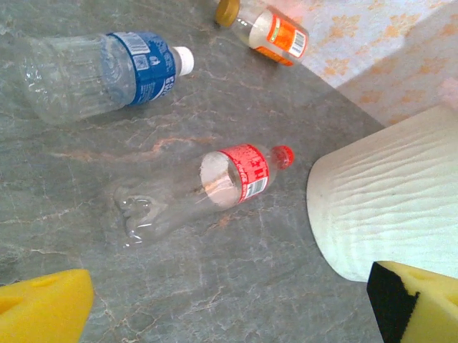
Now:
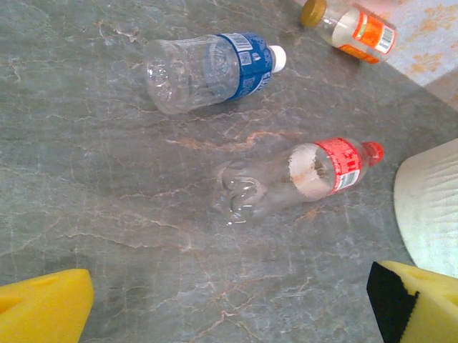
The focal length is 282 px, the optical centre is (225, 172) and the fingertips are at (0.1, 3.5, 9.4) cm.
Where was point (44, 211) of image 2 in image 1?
out of view
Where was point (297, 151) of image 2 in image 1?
[207, 159]
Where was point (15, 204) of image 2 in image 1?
out of view
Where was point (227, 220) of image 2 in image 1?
[125, 241]
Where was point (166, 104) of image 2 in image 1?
[46, 112]
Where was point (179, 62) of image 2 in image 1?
[52, 67]
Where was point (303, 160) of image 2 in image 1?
[215, 167]
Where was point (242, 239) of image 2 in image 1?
[146, 256]
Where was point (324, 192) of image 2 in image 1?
[233, 201]
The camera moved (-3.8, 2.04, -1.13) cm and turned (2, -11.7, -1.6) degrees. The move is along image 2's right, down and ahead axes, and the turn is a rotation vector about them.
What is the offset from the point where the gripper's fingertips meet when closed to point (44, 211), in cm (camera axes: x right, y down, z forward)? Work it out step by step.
Same point in image 1: out of view, so can't triangulate
Estimated depth ≈ 20.8 cm
Right of the camera ≈ -13.5 cm
Down from the camera ≈ 3.0 cm
From the fingertips = (right, down, depth) − fingertips = (-13.5, 3.0, 20.8) − (0.1, 3.5, 9.4) = (-13.6, -0.5, 11.4) cm
Would the fingertips close on that exact spot? no
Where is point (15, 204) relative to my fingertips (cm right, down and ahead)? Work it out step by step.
Same point in image 1: out of view, so can't triangulate
Estimated depth ≈ 20.1 cm
Right of the camera ≈ -15.2 cm
Down from the camera ≈ 2.4 cm
From the fingertips = (right, down, depth) − fingertips = (-15.2, 2.4, 20.1) − (0.1, 3.5, 9.4) = (-15.3, -1.1, 10.7) cm
Would the fingertips close on that exact spot? no
